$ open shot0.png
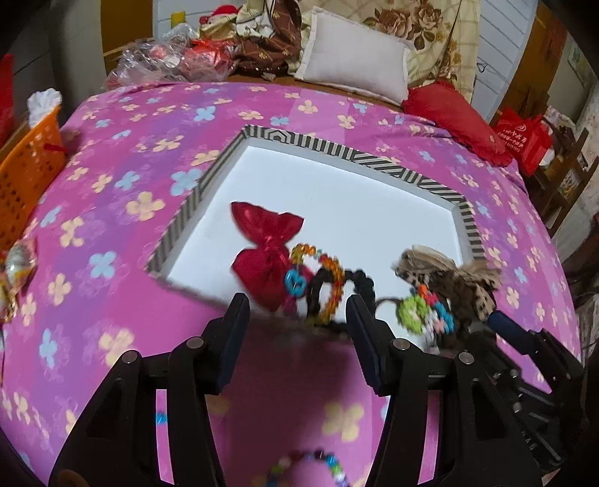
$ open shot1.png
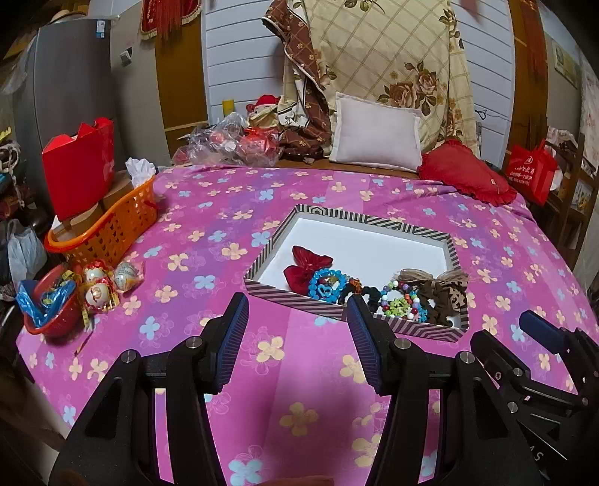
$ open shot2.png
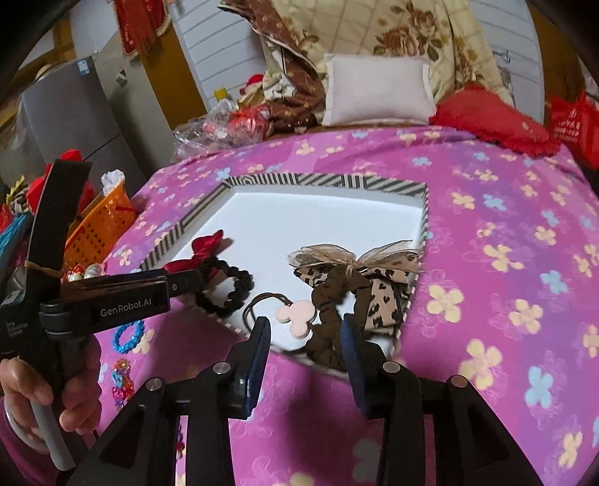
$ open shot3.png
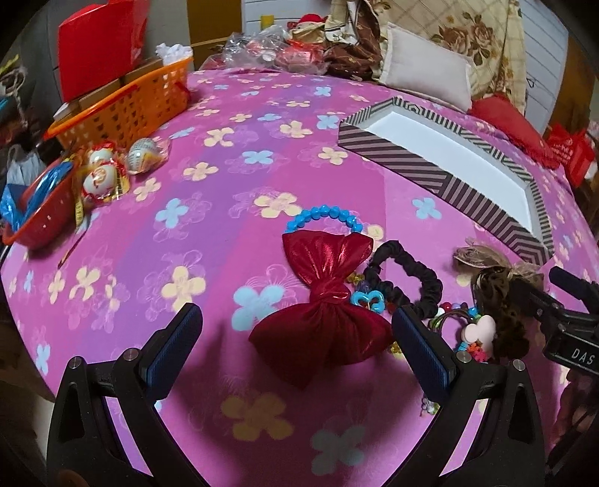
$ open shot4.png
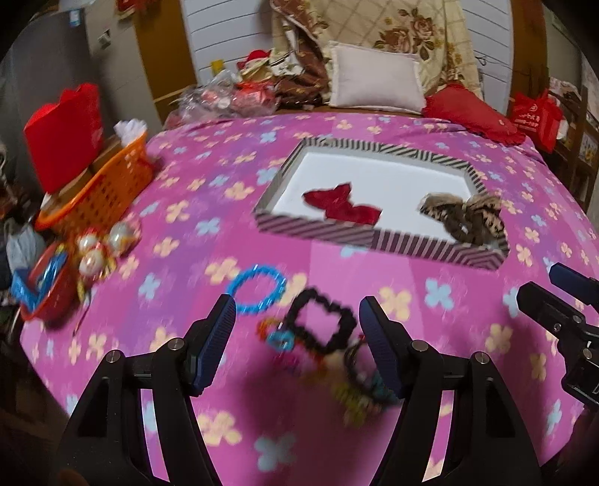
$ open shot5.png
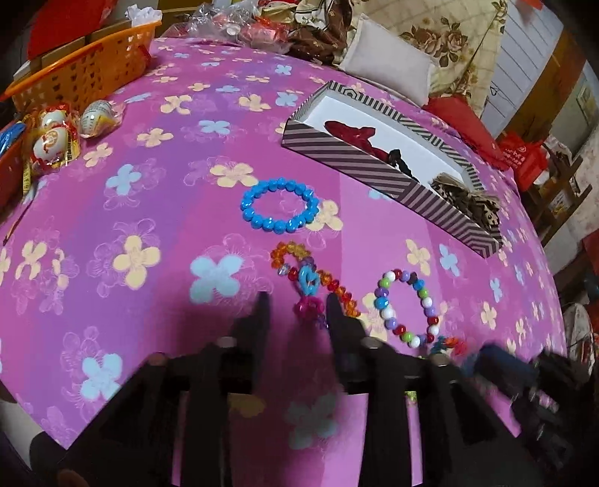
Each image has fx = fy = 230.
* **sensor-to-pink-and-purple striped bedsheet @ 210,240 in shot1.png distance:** 0.458 m
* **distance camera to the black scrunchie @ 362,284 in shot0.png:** 0.197 m
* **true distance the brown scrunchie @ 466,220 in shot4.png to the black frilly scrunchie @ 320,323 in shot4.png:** 0.242 m
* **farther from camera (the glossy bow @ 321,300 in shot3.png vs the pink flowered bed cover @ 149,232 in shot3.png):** The pink flowered bed cover
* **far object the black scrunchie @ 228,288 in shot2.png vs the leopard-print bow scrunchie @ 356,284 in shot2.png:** The black scrunchie
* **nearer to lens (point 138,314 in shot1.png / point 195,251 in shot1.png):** Point 138,314 in shot1.png
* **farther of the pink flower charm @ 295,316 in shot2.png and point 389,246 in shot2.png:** The pink flower charm @ 295,316 in shot2.png
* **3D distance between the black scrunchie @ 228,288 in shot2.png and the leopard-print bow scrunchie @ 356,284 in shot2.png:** 0.143 m
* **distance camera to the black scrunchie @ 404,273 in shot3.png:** 0.175 m
